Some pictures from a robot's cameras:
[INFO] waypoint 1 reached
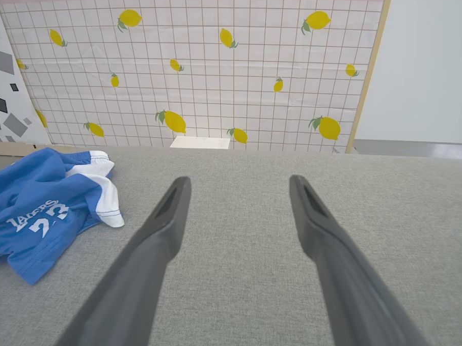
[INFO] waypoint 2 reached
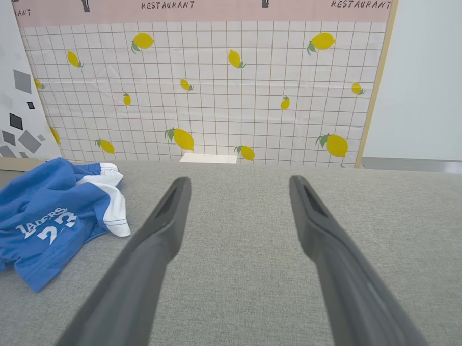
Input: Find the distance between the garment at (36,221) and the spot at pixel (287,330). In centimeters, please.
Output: 26.4
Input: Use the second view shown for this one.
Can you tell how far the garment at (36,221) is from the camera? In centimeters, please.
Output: 25.2
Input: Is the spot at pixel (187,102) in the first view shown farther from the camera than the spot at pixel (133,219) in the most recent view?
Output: yes
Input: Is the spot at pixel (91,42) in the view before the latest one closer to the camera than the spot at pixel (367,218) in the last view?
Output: no
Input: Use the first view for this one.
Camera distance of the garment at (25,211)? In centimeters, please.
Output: 24.1
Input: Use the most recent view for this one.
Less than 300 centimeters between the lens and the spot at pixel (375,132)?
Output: yes
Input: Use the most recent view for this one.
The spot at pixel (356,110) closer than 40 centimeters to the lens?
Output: no
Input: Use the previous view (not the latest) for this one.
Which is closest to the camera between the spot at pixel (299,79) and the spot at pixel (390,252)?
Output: spot at pixel (390,252)
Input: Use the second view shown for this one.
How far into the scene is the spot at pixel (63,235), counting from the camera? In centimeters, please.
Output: 25.6
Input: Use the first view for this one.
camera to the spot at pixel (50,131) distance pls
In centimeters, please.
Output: 101.9
